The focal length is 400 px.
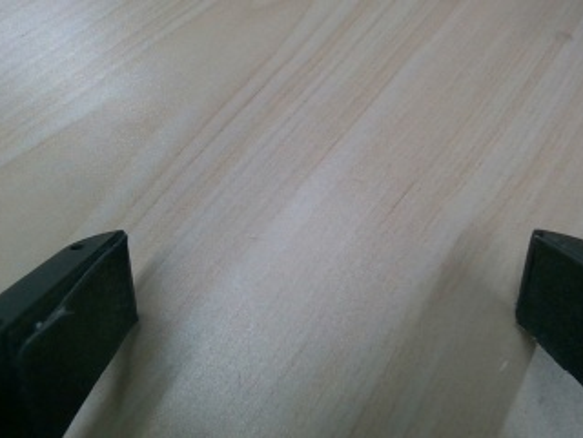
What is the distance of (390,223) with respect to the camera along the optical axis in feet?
0.368

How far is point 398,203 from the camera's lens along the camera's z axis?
0.376ft

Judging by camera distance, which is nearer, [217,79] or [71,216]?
[71,216]

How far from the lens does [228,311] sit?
0.334ft

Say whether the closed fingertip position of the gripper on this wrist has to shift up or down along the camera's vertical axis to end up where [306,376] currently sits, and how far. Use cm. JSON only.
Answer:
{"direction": "down", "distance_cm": 3.1}

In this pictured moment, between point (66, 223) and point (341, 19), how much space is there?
119 mm

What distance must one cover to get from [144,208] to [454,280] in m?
0.088

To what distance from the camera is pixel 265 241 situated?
0.361 ft

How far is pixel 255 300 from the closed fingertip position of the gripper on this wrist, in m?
0.024

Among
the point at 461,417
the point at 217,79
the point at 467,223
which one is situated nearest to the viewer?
the point at 461,417

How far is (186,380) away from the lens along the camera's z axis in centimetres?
9.5

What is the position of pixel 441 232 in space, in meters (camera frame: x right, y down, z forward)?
(0.042, 0.004, 0.111)

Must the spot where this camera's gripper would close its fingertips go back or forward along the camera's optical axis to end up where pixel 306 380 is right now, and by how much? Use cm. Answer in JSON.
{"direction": "back", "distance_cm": 1.8}

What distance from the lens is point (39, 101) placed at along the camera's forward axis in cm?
13.1

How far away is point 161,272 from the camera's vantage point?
106 mm

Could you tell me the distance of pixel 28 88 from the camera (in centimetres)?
13.3

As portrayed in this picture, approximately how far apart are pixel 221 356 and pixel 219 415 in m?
0.013

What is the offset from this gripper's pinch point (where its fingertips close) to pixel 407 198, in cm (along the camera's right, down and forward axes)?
(2.6, -1.4, 0.2)

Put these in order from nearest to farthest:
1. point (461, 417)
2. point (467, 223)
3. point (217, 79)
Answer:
point (461, 417) < point (467, 223) < point (217, 79)

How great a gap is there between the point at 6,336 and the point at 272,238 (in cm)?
6.7

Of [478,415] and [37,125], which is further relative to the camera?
[37,125]

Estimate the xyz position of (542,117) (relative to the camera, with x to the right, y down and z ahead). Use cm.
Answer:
(8.1, -3.3, 12.9)

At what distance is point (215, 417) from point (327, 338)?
0.032m

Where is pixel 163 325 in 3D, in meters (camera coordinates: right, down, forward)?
(-0.033, 0.027, 0.100)

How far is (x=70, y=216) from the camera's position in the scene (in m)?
0.112

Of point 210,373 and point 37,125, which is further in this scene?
point 37,125

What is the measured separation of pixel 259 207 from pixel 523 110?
93 mm
